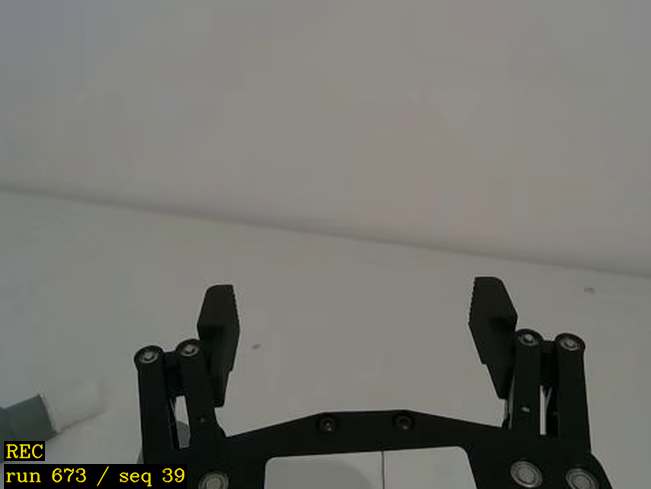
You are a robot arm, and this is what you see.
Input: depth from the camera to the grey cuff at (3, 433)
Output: 0.274 m or so.
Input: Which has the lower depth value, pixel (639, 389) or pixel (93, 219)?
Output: I'd say pixel (639, 389).
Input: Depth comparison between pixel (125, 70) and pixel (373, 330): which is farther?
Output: It would be pixel (125, 70).
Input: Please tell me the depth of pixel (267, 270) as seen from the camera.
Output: 0.415 m.
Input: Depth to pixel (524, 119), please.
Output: Maybe 0.407 m.
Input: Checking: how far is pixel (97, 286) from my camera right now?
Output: About 0.389 m from the camera.
